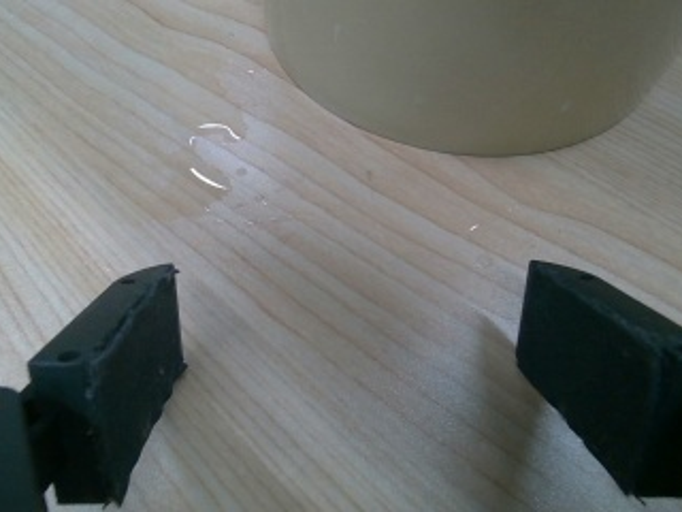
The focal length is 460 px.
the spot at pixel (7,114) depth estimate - 133 mm
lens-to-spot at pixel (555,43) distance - 105 mm
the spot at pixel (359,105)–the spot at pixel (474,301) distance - 63 mm
